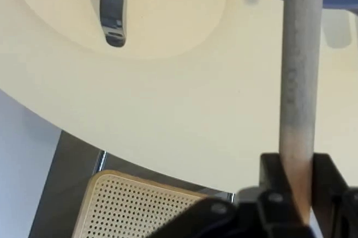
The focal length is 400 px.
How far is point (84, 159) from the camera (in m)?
2.344
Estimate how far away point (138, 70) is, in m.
0.495
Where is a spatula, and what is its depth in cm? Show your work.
Location: (302, 60)
Opposite edges: (281, 80), (317, 82)
Size in pixels = √((317 - 281)² + (82 - 80)²) = 36 px
Physical size ≈ 1.3 cm
Distance = focal length · physical size / size in pixels = 400 · 1.3 / 36 = 14.4 cm
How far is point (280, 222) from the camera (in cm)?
11.2
